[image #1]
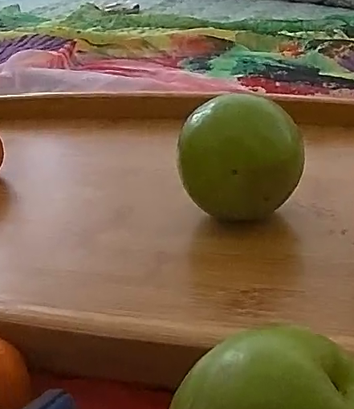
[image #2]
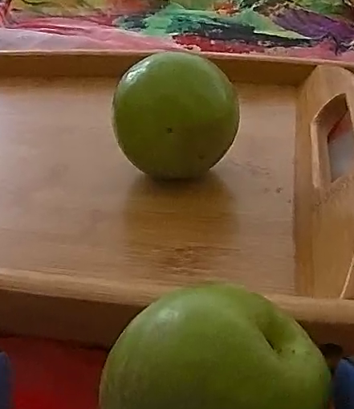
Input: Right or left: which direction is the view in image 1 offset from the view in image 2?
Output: Left
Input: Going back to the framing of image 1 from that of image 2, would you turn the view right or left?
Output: Left
